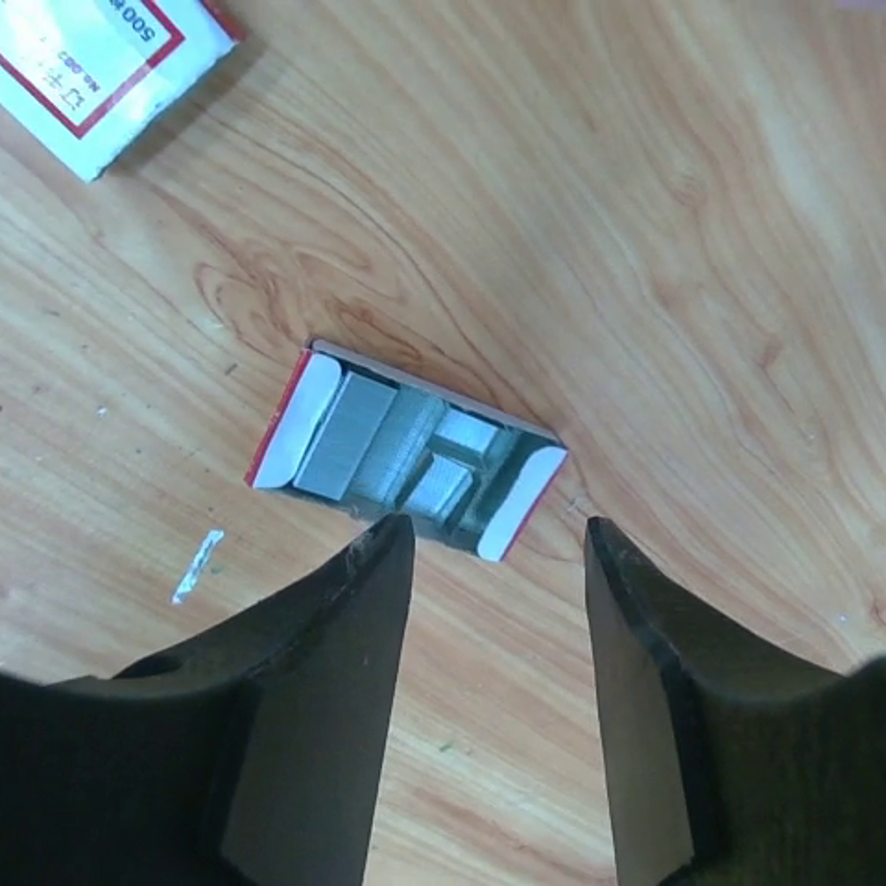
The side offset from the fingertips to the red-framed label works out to 2.8 in left.
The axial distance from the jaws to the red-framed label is 1.8 in.
